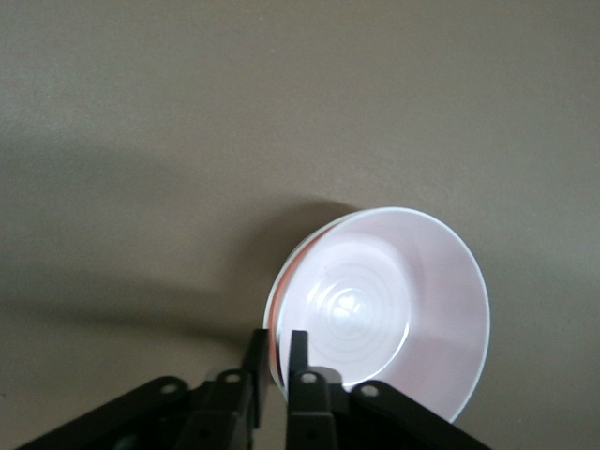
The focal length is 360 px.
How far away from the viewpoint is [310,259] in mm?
189

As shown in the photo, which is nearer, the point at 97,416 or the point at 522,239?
the point at 97,416

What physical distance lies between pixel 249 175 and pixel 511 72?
0.576ft

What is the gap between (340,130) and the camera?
0.684 feet

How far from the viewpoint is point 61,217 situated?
7.29 inches

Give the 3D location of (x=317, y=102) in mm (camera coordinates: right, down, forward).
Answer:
(8, -71, 204)

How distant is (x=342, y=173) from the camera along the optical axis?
8.34 inches

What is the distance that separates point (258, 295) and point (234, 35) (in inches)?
5.63

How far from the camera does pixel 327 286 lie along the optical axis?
19.7cm

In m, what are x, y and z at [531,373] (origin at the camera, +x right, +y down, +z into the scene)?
(0.162, 0.103, 0.256)

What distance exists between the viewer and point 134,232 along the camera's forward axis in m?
0.193

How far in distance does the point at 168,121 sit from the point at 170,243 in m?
0.065

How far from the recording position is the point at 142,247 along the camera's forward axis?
0.639ft

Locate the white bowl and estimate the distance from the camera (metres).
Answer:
(281,290), 0.177 metres

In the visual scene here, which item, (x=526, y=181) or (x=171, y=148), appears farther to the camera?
(x=526, y=181)

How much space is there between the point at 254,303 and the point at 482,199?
15.7 centimetres

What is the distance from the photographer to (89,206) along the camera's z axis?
0.187 m

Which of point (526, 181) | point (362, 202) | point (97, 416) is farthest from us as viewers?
point (526, 181)
